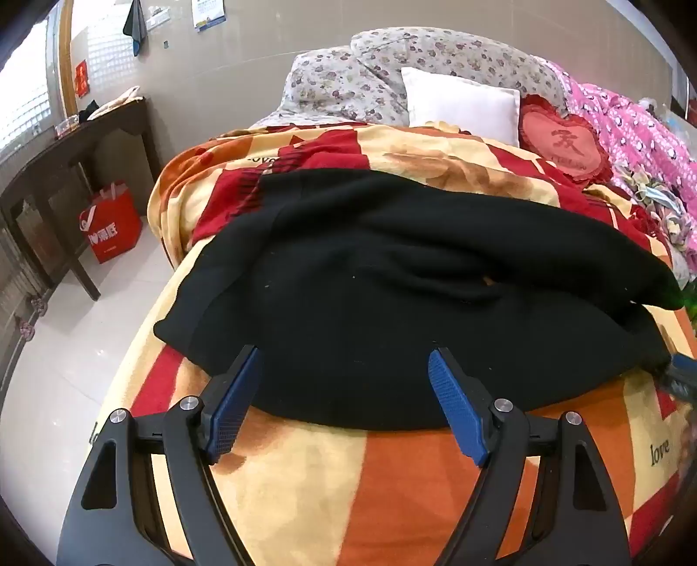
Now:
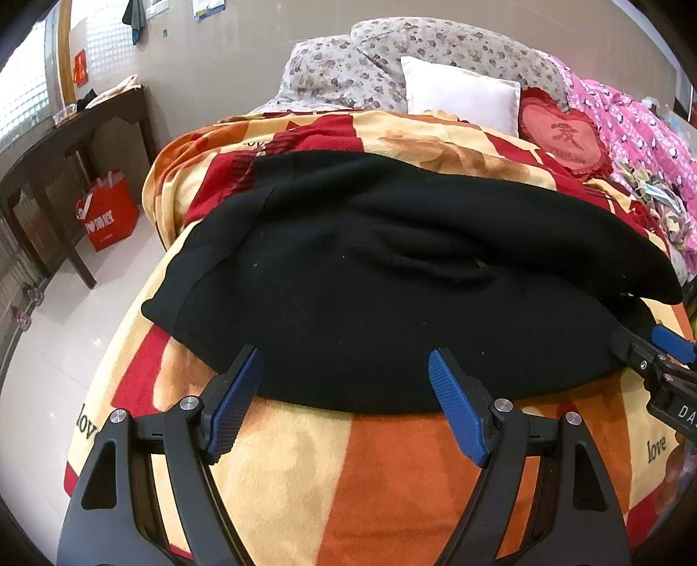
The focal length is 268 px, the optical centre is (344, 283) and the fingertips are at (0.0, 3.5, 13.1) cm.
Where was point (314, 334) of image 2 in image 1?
[329, 355]
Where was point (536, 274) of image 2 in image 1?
[542, 290]
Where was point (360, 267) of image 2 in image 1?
[373, 288]
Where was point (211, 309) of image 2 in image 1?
[226, 332]
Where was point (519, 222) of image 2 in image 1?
[525, 240]
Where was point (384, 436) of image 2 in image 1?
[402, 452]
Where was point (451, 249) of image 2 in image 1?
[461, 267]
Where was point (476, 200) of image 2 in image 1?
[483, 219]
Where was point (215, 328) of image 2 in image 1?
[231, 351]
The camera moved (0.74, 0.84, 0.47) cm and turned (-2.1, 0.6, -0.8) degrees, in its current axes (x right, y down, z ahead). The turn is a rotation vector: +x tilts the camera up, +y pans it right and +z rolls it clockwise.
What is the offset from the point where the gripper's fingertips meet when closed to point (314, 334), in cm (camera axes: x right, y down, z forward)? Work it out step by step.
Match in image 1: (329, 355)
Lens distortion: too large to triangulate
Depth by eye ~ 17.2 cm
Right of the camera = (x - centre x) * depth / focal length = (314 - 344) * 17.2 / 268 = -1.9 cm
Down from the camera = (y - centre y) * depth / focal length = (334 - 283) * 17.2 / 268 = 3.3 cm
Offset = (right, down, depth) - fingertips = (-1.9, 3.3, 17.2) - (0.0, 3.5, 13.1) = (-1.9, -0.2, 4.1) cm
Between the fingers? no
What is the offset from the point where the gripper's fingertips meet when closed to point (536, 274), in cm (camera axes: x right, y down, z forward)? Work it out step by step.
Match in image 1: (542, 290)
Lens distortion: too large to triangulate
Depth by eye ~ 18.7 cm
Right of the camera ~ 16.4 cm
Down from the camera ~ -0.7 cm
Offset = (right, down, depth) - fingertips = (16.4, -0.7, 18.7) - (0.0, 3.5, 13.1) = (16.4, -4.2, 5.6) cm
Between the fingers? no
